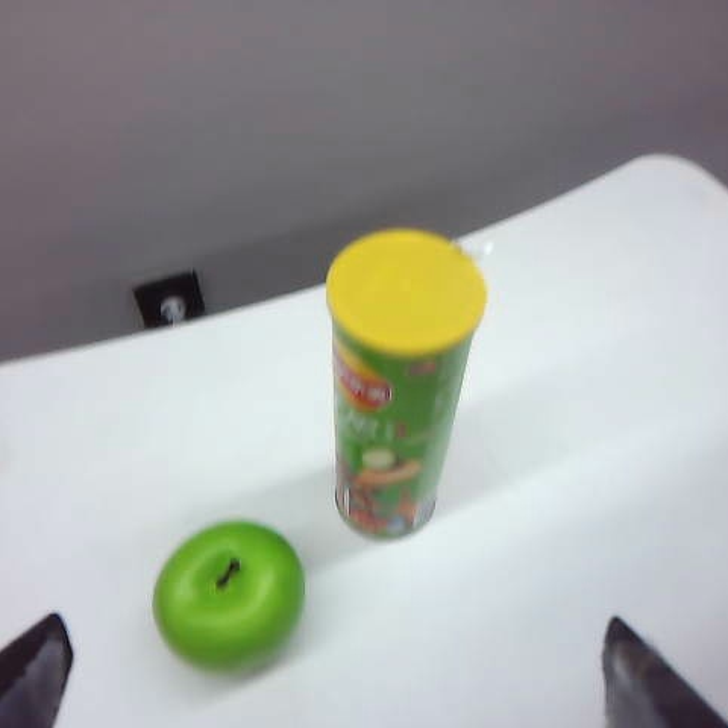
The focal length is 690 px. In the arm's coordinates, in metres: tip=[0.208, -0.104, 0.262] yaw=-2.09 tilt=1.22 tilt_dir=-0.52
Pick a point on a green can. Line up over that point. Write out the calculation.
Green can: at (405, 291)
Going straight down, the gripper lands: below the picture
Error right in the picture ≈ 0.010 m
Error up in the picture ≈ 0.186 m
Picture right, in the arm's axes = (cos(yaw), sin(yaw)) = (cos(-2.09), sin(-2.09)) = (-0.496, -0.868)
Picture up, in the arm's axes = (-sin(yaw), cos(yaw)) = (0.868, -0.496)
Move = error right × picture right + error up × picture up = 0.010 × (-0.496, -0.868) + 0.186 × (0.868, -0.496) = (0.156, -0.101) m
Goal = tip + move = (0.208, -0.104) + (0.156, -0.101) = (0.364, -0.205) m
Length of the move = √(0.156² + (-0.101)²) = 0.186 m
Lined up before the move (within 0.02 m)? 0.186 ≥ 0.02, so no
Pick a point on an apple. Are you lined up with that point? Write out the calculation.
Apple: at (229, 592)
Going straight down, the gripper lands: below the picture
Error right in the picture ≈ -0.078 m
Error up in the picture ≈ 0.110 m
Picture right, in the arm's axes = (cos(yaw), sin(yaw)) = (cos(-2.09), sin(-2.09)) = (-0.496, -0.868)
Picture up, in the arm's axes = (-sin(yaw), cos(yaw)) = (0.868, -0.496)
Move = error right × picture right + error up × picture up = -0.078 × (-0.496, -0.868) + 0.110 × (0.868, -0.496) = (0.134, 0.013) m
Goal = tip + move = (0.208, -0.104) + (0.134, 0.013) = (0.342, -0.091) m
Length of the move = √(0.134² + 0.013²) = 0.135 m
Lined up (within 0.02 m)? 0.135 ≥ 0.02, so no
